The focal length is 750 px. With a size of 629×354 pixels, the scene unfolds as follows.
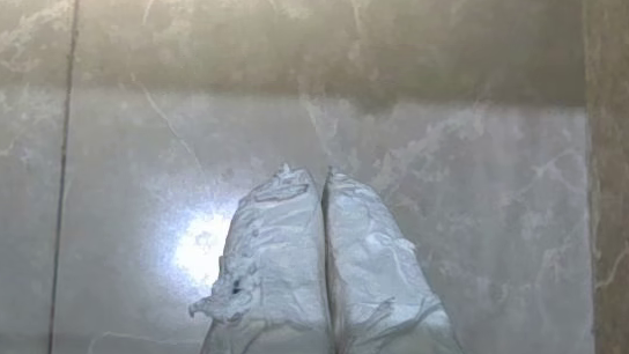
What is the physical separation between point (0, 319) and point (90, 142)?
0.692 ft

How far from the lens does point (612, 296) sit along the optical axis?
78.4 centimetres

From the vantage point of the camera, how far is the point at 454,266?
815 mm

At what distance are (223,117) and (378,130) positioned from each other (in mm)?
172

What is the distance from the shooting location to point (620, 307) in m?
0.768

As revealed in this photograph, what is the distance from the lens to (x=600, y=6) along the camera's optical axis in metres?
0.858

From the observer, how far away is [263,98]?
0.835 meters

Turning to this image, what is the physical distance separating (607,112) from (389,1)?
26.9 centimetres

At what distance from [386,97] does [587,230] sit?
10.46 inches

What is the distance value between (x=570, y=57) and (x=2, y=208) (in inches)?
25.92

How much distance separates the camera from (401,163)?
2.743 ft

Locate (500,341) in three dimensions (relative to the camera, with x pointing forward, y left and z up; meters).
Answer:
(0.801, -0.197, -0.177)

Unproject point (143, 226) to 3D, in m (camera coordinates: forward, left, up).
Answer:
(0.784, 0.184, -0.053)

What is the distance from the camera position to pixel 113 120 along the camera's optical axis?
807mm

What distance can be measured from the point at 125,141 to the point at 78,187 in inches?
2.82

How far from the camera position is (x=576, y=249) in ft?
2.742

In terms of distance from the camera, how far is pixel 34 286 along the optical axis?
0.753 m

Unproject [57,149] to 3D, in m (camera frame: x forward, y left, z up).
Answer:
(0.791, 0.280, 0.029)
